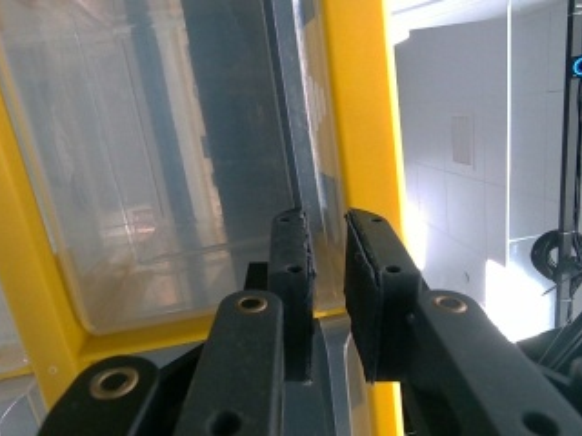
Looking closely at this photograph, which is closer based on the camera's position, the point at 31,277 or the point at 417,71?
the point at 31,277

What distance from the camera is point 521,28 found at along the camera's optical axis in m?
1.786

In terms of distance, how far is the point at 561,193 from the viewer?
4.997 ft

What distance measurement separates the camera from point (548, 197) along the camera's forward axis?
1879 millimetres

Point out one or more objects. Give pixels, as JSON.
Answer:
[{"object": "clear drawer", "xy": [184, 164]}]

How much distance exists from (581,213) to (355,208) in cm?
183.8

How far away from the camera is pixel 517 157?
198.3cm

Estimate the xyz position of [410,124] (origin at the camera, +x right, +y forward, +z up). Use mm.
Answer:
(803, 2651, 631)

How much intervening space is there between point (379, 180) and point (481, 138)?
2331 mm

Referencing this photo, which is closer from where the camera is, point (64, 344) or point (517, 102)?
point (64, 344)

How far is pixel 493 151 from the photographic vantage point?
2.104 meters

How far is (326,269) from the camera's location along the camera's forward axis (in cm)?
9.9

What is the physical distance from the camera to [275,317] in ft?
0.225

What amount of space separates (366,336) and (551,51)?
2082mm

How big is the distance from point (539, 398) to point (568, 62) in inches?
66.96

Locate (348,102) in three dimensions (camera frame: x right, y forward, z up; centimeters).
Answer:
(1.5, 10.0, 2.9)

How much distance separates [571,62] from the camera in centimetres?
133.5
